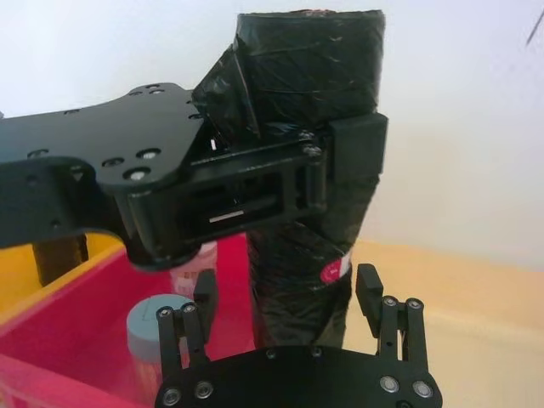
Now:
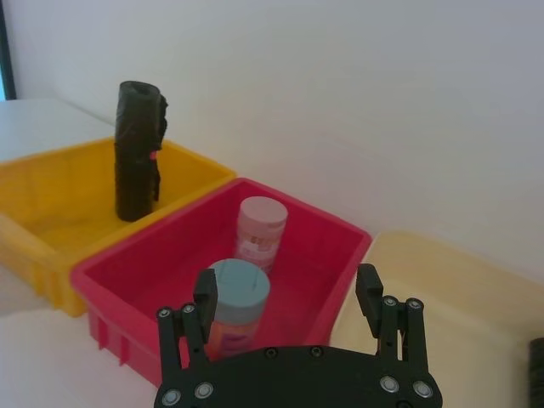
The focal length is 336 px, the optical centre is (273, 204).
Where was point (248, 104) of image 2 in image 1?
hidden
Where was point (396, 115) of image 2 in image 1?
hidden
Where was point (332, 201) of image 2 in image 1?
hidden
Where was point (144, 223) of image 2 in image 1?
[63, 281]
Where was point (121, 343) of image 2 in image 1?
out of view
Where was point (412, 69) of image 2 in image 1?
hidden
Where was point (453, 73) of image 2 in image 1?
hidden
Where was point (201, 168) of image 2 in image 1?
hidden
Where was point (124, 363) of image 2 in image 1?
out of view
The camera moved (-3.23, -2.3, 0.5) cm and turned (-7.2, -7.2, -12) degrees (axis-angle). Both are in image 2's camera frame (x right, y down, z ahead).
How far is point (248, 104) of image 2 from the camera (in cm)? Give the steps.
Same point in image 1: hidden, so can't triangulate
Depth by eye: about 48.9 cm
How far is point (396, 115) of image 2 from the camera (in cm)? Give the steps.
Same point in image 1: hidden, so can't triangulate
Depth by eye: about 39.5 cm
